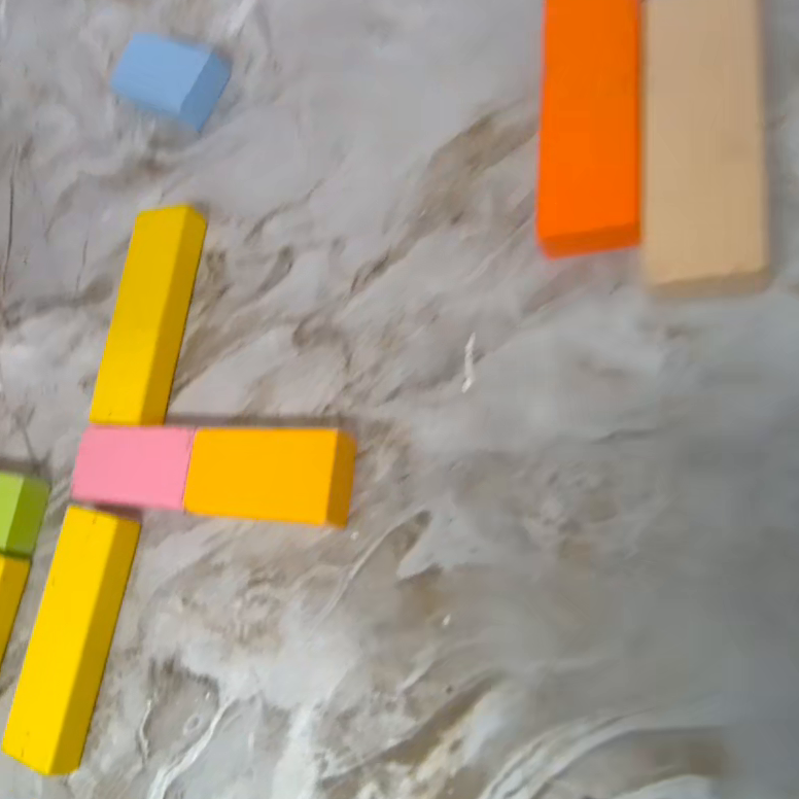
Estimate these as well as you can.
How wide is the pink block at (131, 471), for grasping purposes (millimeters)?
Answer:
Roughly 29 mm
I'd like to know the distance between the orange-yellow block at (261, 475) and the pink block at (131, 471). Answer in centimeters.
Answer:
Roughly 6.0 cm
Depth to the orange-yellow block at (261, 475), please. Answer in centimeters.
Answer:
Roughly 23.6 cm
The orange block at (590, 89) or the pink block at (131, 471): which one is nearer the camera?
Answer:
The orange block
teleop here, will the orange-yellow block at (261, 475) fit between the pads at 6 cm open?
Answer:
Yes
